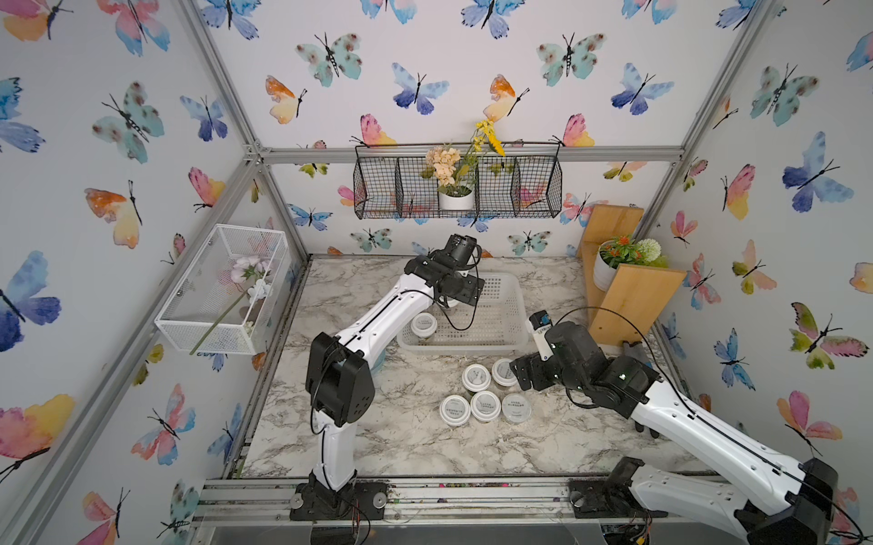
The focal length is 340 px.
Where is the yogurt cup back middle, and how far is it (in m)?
(475, 377), 0.871 m
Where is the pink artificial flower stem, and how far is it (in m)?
(250, 275), 0.766 m
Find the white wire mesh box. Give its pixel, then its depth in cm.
(233, 290), 75.2 cm
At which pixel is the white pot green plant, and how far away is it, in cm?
(610, 253), 94.3 cm
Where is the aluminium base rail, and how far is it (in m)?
(386, 501), 0.747 m
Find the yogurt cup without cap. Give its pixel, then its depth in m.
(516, 408), 0.838 m
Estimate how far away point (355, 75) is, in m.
0.824
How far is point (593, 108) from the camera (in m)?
0.885
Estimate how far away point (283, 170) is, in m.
1.019
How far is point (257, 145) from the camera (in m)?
0.927
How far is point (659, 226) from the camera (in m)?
1.110
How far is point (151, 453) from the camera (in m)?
0.646
